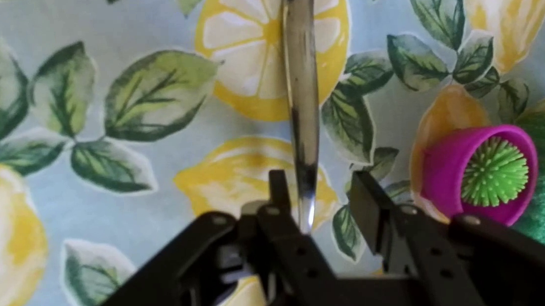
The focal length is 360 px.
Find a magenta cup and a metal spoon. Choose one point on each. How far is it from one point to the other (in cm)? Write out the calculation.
Magenta cup: pixel (440, 174), depth: about 19.1 cm
Metal spoon: pixel (304, 96), depth: about 16.9 cm
Gap in the image plane: about 8.4 cm
Depth gap = 19.1 - 16.9 = 2.2 cm
Straight-line distance = sqrt(gap in the image plane^2 + depth gap^2) = sqrt(8.4^2 + 2.2^2) = 8.7 cm
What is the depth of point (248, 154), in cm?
17.5
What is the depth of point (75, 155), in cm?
14.9
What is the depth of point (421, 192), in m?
0.21
